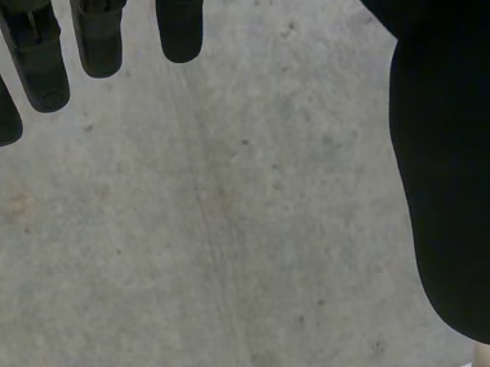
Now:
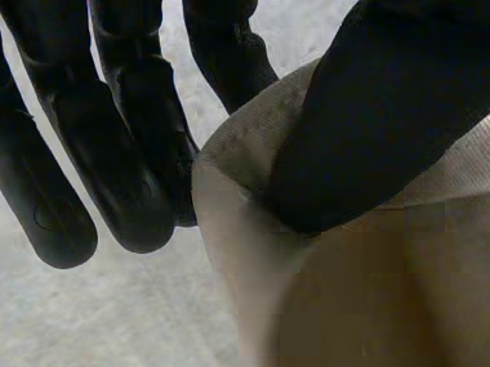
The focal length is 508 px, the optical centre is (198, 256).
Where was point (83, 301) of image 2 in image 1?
[143, 267]
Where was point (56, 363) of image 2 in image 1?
[101, 318]
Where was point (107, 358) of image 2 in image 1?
[150, 328]
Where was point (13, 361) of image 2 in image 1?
[62, 303]
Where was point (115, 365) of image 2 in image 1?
[155, 336]
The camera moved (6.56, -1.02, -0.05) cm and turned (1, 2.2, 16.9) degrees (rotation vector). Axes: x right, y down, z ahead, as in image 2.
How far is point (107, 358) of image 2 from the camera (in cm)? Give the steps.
In image 1: (150, 328)
Lens distortion: small
Without the rotation = (150, 328) rotated by (-1, -2.2, -16.9) degrees = (155, 351)
Disparity in x = 155 - 107 = 48 px
Pixels from centre = 155 - 198 = -43 px
Depth = (focal length * move right - pixels from centre * move ahead) / disparity = (508 * 6.56 - (-43) * (-0.05)) / 48 = (3332.48 - 2.15) / 48 = 3330.33 / 48 = 69.4 cm
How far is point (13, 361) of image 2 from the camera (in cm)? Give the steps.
In image 1: (62, 303)
Lens distortion: small
Without the rotation = (62, 303) rotated by (-1, -2.2, -16.9) degrees = (62, 353)
Disparity in x = 62 - 13 = 49 px
Pixels from centre = 62 - 198 = -136 px
Depth = (focal length * move right - pixels from centre * move ahead) / disparity = (508 * 6.56 - (-136) * (-0.05)) / 49 = (3332.48 - 6.8) / 49 = 3325.68 / 49 = 67.9 cm
